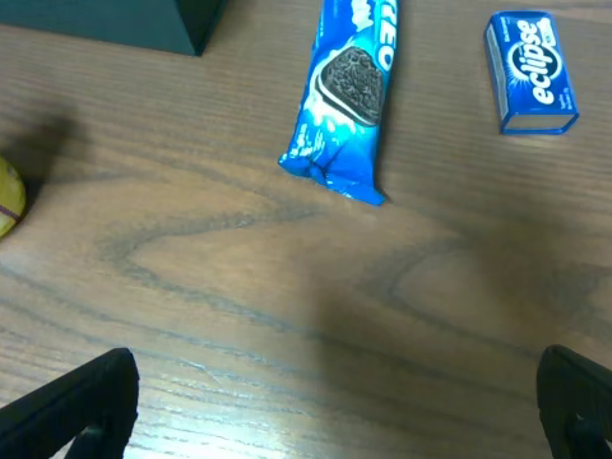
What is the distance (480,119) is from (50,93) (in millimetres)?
267

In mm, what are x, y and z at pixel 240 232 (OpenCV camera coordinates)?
(-34, 2, 224)

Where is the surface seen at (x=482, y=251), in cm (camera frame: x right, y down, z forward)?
(9.3, 1.2, 21.1)

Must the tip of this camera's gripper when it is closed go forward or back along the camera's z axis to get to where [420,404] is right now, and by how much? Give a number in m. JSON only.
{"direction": "forward", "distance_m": 0.091}

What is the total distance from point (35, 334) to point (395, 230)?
188 mm

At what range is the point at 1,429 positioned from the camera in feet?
0.217

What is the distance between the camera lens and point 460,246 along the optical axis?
213 millimetres

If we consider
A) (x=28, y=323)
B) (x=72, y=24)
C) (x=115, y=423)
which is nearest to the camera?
(x=115, y=423)

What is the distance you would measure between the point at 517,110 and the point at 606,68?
0.092 metres

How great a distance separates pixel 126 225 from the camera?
0.230 metres

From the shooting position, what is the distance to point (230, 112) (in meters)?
0.254

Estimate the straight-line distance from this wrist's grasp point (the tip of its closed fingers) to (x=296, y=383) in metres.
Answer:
0.106

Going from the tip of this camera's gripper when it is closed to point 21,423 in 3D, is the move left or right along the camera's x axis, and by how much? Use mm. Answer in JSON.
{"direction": "left", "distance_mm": 51}

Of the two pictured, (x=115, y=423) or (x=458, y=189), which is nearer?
(x=115, y=423)

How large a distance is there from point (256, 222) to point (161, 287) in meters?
0.059

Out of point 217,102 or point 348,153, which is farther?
point 217,102

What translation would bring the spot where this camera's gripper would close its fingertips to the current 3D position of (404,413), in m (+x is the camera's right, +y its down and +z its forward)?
(0.039, 0.049, 0.090)

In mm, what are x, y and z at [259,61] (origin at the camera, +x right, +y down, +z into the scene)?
(-29, -108, 268)

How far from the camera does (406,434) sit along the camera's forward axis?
182 millimetres

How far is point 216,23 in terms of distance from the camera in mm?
282

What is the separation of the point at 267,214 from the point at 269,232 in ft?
0.035

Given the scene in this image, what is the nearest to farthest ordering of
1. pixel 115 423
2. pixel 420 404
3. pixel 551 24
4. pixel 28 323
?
pixel 115 423 < pixel 420 404 < pixel 28 323 < pixel 551 24

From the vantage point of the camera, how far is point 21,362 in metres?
0.206

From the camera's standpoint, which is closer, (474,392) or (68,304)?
(474,392)

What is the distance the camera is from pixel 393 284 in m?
0.208

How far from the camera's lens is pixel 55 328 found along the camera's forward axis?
0.693 ft

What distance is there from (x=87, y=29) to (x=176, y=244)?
0.162 metres
